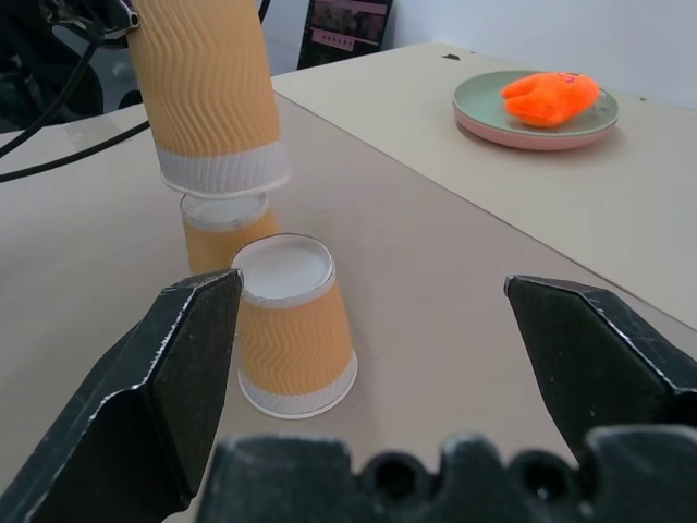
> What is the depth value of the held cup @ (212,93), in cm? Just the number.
19
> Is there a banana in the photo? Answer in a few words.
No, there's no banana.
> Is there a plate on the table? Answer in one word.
Yes
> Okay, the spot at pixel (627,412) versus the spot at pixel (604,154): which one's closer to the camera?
spot at pixel (627,412)
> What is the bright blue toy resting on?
The toy is orange; it's on a green plate.
